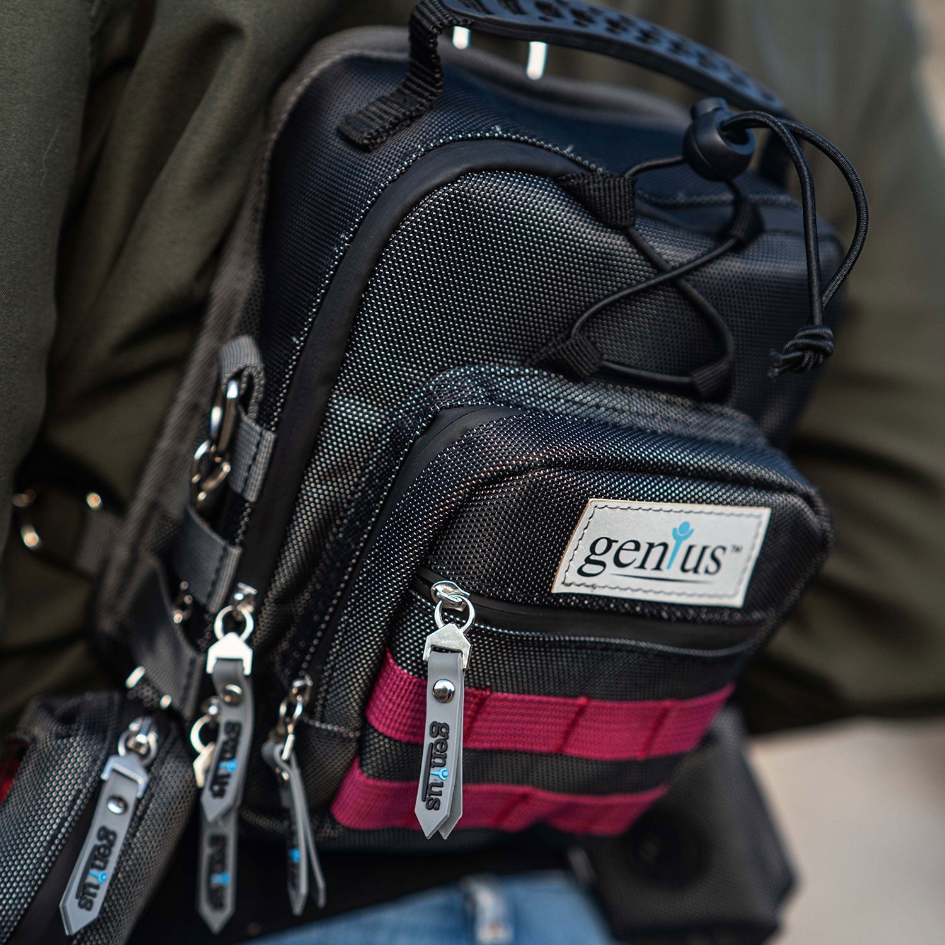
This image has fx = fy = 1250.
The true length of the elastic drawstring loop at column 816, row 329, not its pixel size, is 0.085 meters.
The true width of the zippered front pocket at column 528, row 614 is 0.152 meters.
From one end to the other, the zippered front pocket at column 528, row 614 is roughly 0.217 meters.
